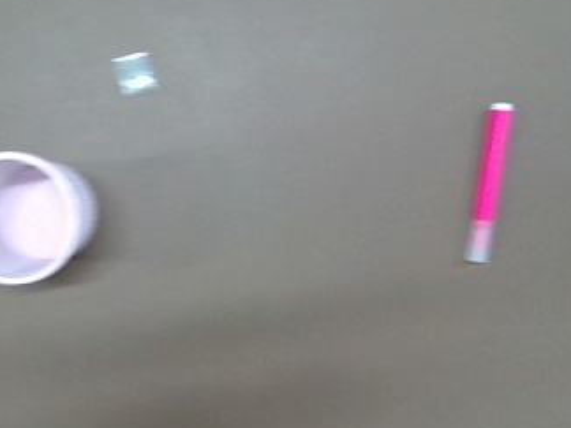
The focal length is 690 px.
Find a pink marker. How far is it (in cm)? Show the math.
Position in the image: (499, 118)
Endpoints: (477, 261), (502, 103)
Size in the image = sqrt((502 - 477)^2 + (261 - 103)^2) = 160 px
Real size ≈ 13.2 cm
Depth = focal length * real size / size in the image = 690 * 13.2 / 160 = 56.9 cm
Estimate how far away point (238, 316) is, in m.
0.574
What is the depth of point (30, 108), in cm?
54.4
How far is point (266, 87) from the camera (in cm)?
55.1
